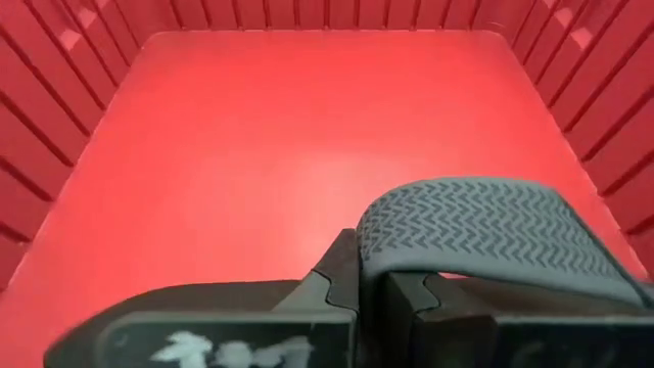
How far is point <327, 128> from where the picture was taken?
272 millimeters
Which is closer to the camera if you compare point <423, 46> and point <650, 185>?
point <650, 185>
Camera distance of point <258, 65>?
315 millimeters
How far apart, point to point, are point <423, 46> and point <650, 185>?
218 millimeters
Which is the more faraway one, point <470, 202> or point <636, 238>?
point <636, 238>
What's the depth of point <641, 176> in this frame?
203 millimeters
